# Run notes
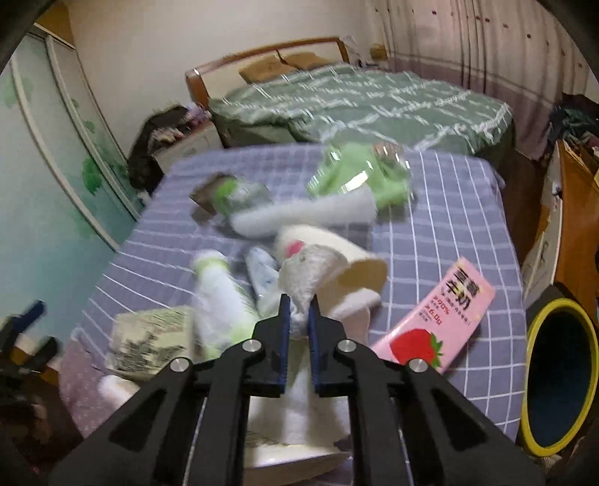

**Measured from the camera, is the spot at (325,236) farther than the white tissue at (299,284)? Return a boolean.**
true

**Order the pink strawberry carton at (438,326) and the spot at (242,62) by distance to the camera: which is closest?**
the pink strawberry carton at (438,326)

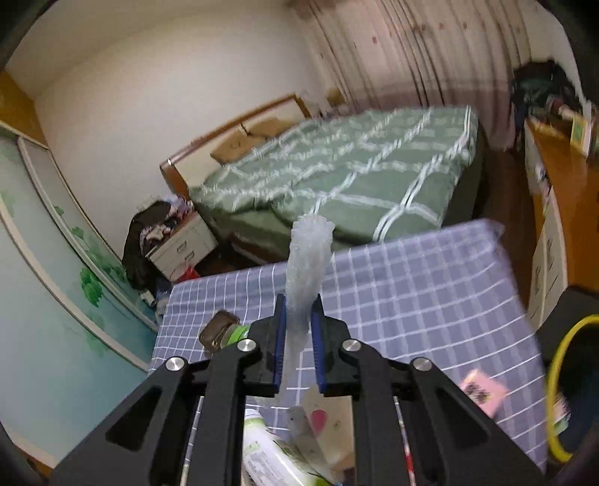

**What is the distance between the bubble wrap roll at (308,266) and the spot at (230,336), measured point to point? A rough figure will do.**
23 centimetres

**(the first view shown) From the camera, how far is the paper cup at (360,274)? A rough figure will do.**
16 centimetres

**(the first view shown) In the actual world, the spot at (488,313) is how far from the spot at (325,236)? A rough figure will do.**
18 centimetres

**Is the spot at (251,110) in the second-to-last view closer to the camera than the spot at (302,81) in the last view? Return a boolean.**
true

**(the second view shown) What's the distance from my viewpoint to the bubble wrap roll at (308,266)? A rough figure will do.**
10 centimetres

